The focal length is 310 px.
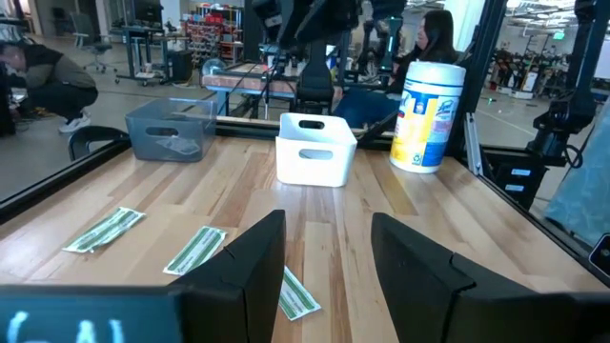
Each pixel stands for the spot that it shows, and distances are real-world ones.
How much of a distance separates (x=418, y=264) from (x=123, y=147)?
675 millimetres

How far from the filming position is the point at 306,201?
1.614 feet

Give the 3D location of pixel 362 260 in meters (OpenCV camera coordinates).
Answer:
(0.066, 0.103, 0.369)

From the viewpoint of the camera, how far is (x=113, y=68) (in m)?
4.67

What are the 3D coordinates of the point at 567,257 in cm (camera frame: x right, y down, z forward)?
(34.9, 11.1, 40.9)

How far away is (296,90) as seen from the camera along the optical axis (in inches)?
27.90

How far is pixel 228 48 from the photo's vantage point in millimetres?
4411

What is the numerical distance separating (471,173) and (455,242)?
31.0 centimetres

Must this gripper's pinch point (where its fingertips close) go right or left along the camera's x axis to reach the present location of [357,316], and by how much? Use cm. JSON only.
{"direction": "right", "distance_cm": 3.8}

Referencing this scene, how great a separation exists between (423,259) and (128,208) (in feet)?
1.48

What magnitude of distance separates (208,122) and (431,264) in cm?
61.3

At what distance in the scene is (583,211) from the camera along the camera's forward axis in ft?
7.21

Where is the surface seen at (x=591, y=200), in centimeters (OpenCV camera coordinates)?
(199.6, 18.2, 214.5)

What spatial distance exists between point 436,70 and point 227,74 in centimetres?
146.4

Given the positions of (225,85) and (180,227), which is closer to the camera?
(180,227)

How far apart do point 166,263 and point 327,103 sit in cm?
51.4

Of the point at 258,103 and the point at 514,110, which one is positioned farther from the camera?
the point at 514,110

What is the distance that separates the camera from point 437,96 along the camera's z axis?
0.58 metres

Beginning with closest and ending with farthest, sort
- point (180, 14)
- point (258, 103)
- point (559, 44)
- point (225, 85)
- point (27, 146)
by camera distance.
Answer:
1. point (225, 85)
2. point (258, 103)
3. point (27, 146)
4. point (559, 44)
5. point (180, 14)

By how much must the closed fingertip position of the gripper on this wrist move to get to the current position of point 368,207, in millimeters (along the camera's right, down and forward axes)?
(87, 33, 383)

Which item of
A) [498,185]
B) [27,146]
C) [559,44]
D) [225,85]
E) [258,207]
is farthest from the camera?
[559,44]

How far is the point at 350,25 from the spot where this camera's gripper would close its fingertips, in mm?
294

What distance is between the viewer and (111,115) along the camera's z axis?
3.27 m

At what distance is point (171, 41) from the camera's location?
446.1 centimetres

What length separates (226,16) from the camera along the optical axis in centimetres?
427.2

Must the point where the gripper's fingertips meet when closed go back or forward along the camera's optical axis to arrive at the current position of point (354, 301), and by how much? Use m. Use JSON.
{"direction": "forward", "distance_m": 0.200}
